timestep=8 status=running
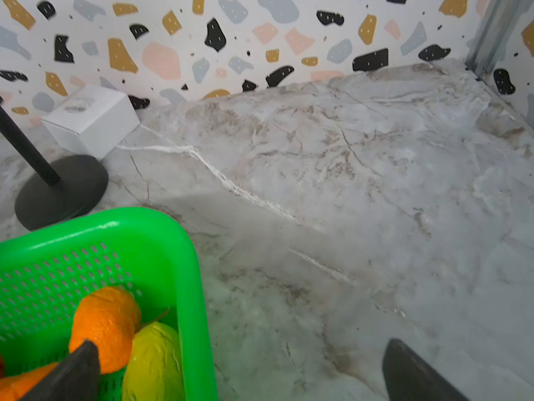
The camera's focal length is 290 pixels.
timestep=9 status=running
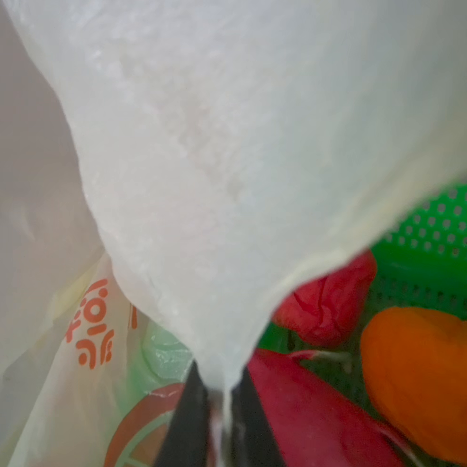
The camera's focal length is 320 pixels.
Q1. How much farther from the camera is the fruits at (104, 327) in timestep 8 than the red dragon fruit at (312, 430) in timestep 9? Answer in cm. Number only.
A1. 8.3

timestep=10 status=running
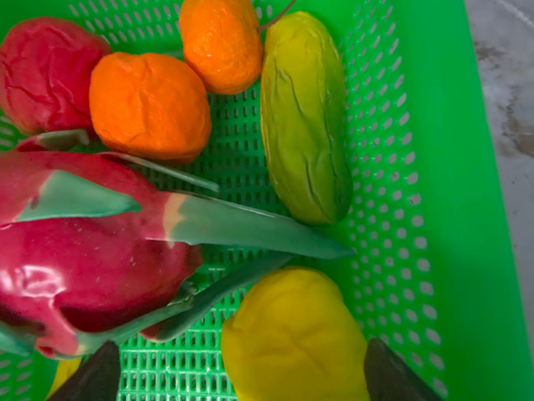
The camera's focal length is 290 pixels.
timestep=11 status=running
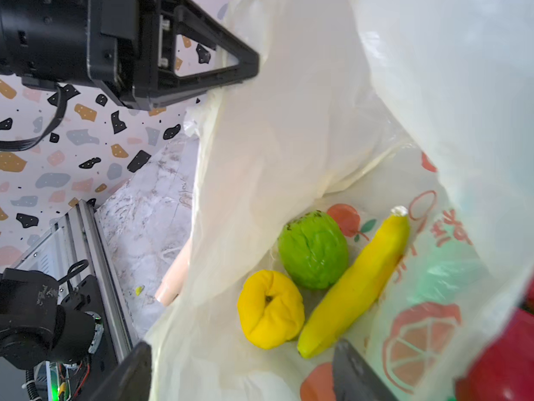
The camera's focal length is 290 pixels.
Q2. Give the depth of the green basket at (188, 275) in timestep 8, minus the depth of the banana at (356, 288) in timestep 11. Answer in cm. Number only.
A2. -9.2

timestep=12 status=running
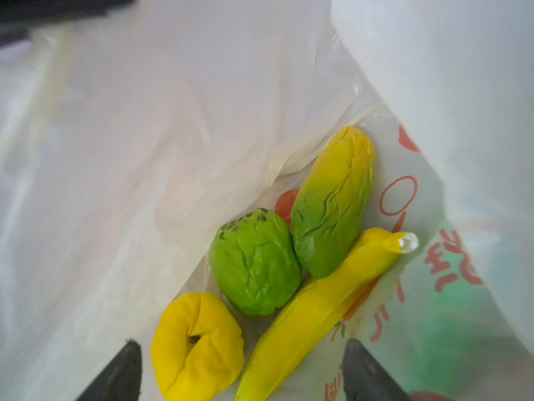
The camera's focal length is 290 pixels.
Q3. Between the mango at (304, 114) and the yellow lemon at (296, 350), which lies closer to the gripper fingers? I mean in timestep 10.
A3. yellow lemon

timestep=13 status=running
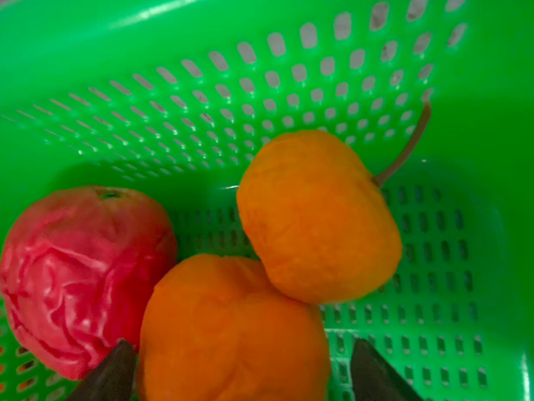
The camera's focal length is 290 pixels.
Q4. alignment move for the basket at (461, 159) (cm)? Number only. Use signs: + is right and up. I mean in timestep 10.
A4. (+7.2, +5.4)

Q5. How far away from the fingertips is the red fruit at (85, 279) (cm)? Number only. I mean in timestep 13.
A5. 5.7

